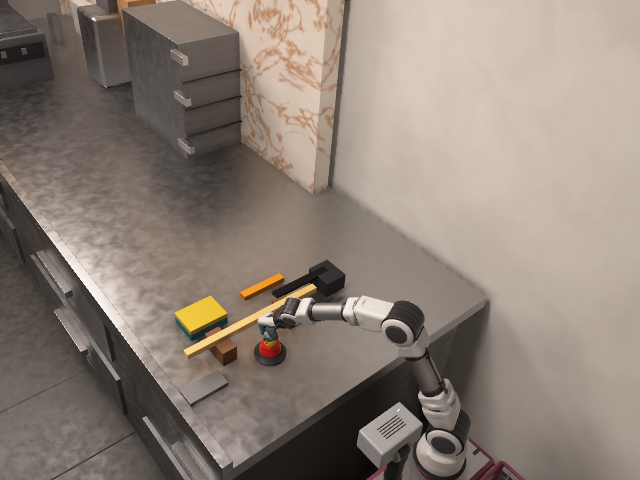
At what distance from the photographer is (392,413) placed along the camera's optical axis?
5.038ft

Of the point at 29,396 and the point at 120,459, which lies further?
the point at 29,396

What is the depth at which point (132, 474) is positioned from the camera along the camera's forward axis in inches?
107.53

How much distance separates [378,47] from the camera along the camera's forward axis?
2496 mm

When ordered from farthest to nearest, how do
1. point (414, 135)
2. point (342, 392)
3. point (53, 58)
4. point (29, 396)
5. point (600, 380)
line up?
point (53, 58)
point (29, 396)
point (414, 135)
point (600, 380)
point (342, 392)

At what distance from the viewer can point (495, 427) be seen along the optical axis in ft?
9.199

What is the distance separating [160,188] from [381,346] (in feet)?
4.681

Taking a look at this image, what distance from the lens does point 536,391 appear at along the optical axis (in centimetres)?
251.3

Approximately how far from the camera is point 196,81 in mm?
2954

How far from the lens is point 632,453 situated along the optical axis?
2245 millimetres

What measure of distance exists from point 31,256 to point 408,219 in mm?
2133

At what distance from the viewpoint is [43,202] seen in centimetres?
279.7

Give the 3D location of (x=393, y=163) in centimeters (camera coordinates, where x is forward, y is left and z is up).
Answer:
(268.5, -33.6, 35.0)

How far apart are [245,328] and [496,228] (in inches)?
42.11

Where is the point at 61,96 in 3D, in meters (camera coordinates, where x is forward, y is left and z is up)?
(3.667, 1.614, 0.896)

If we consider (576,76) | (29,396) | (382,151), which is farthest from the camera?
(29,396)

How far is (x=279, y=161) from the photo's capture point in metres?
3.143

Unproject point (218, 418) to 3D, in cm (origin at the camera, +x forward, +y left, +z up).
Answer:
(194.0, 33.5, -59.0)

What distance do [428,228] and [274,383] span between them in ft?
3.427

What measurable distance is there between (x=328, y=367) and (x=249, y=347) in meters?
0.304

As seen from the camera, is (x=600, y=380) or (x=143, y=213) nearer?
(x=600, y=380)

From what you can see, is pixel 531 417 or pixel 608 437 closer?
pixel 608 437

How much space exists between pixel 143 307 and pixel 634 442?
1.950 m
